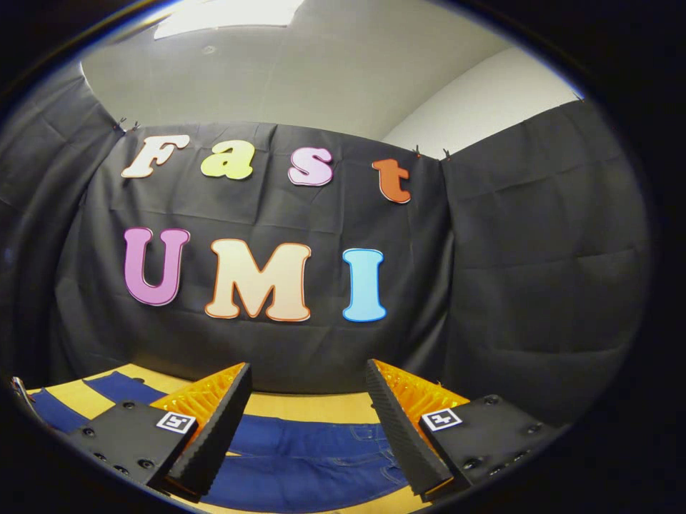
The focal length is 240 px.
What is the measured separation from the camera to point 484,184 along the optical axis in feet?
3.023

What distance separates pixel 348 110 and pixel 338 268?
211.0cm

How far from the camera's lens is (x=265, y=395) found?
65.8 cm

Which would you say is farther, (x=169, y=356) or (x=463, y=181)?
(x=463, y=181)

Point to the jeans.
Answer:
(310, 457)

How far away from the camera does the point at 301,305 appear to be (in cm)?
78.7

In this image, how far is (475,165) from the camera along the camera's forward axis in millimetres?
978

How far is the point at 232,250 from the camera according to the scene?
76.1 centimetres

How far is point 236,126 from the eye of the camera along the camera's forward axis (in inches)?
35.23

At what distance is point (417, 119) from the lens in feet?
5.775

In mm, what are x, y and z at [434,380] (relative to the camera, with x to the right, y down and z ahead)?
(456, 650, 874)

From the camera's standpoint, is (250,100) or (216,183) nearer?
(216,183)

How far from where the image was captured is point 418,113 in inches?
69.33

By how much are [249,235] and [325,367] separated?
0.627 m

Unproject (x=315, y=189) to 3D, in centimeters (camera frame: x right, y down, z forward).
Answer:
(-10.9, -32.2, 91.7)

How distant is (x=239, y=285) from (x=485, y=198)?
115.5 cm

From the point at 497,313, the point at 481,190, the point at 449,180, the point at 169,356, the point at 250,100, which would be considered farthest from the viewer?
the point at 250,100

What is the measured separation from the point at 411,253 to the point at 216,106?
8.209 ft
